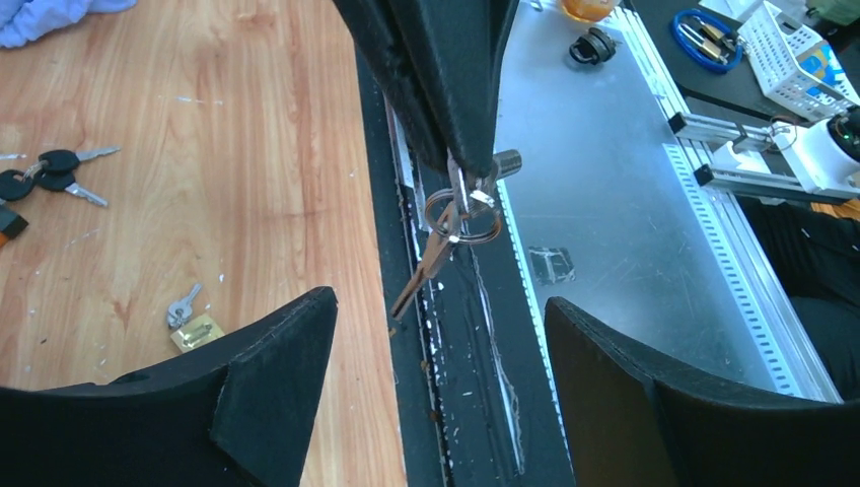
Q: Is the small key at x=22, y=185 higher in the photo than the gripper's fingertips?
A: Yes.
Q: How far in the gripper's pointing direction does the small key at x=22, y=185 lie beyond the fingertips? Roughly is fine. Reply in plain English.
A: The forward offset of the small key at x=22, y=185 from the gripper's fingertips along the gripper's axis is 15 cm.
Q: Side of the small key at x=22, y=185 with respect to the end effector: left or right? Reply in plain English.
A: Aligning the TCP with the small key at x=22, y=185 requires a shift to the left.
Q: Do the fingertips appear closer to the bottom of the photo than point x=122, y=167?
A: Yes.
